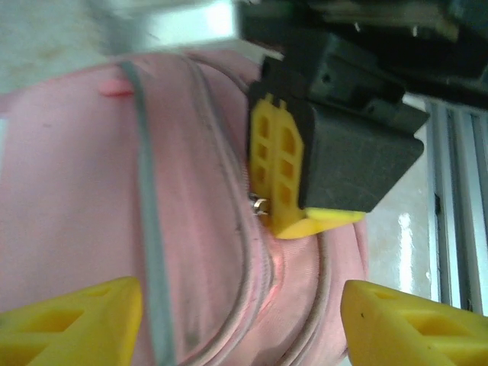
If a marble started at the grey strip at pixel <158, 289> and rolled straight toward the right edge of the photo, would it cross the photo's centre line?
Yes.
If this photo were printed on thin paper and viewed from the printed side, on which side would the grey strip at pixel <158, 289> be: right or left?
Left.
